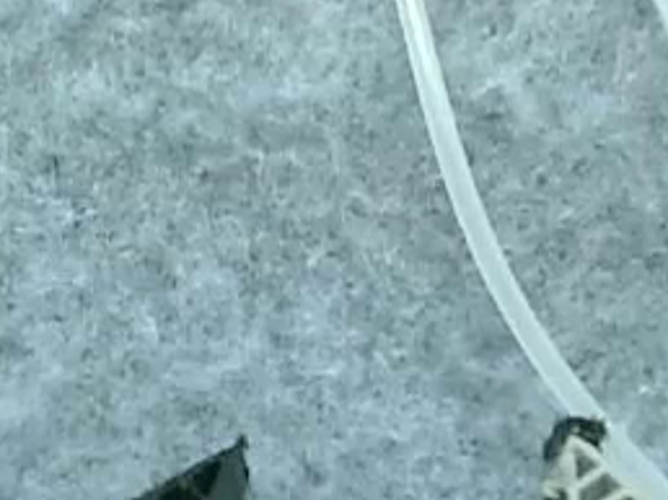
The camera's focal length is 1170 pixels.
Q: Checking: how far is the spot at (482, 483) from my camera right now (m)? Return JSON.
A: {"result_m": 0.134}
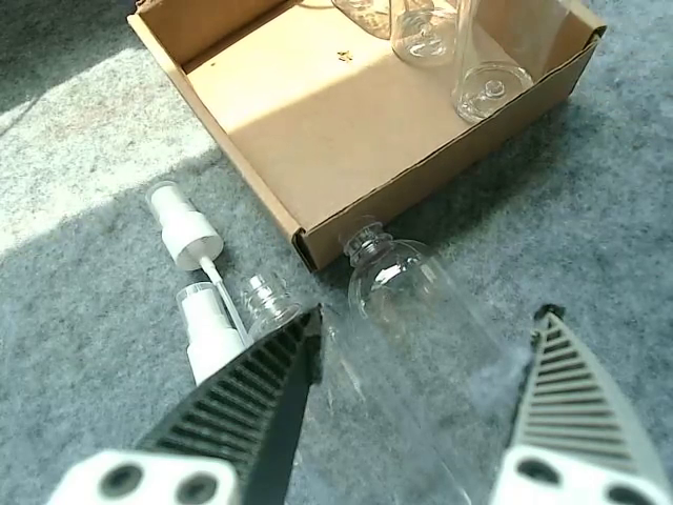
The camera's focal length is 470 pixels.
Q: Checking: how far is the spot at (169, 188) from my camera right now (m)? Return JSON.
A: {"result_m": 0.224}
